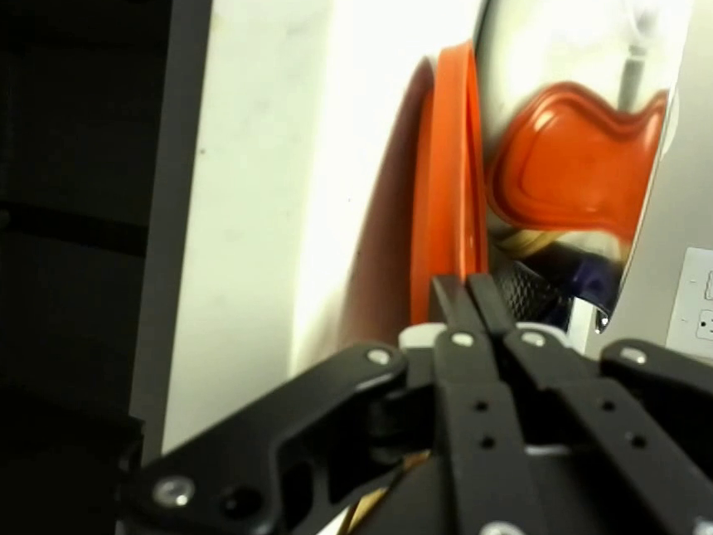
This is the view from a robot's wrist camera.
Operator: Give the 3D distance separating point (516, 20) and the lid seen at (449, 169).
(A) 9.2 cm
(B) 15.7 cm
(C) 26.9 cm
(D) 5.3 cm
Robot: B
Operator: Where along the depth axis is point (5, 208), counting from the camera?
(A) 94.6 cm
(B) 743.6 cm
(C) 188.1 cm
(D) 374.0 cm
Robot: A
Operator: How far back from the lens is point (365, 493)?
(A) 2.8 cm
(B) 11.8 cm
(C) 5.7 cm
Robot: B
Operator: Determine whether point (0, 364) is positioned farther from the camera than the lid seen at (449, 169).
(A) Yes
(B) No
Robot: A
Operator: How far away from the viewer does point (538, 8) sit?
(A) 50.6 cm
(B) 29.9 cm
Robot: B
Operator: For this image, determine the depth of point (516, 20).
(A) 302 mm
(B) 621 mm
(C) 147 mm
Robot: A
